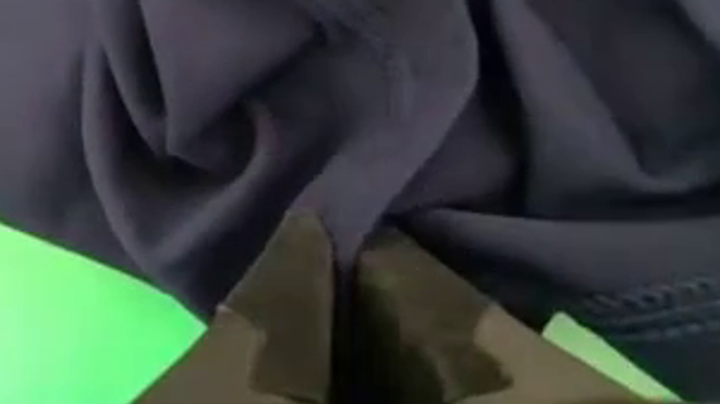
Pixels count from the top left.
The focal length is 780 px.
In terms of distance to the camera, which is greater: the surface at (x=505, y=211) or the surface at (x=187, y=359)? the surface at (x=505, y=211)
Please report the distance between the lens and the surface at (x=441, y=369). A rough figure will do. 0.07 metres
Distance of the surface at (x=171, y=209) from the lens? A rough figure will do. 0.12 metres
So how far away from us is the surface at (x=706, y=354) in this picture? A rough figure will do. 0.11 metres
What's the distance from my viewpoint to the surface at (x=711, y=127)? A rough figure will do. 0.11 metres
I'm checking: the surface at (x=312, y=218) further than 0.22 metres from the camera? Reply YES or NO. NO
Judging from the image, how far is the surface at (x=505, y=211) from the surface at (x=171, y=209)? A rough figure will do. 0.05 metres
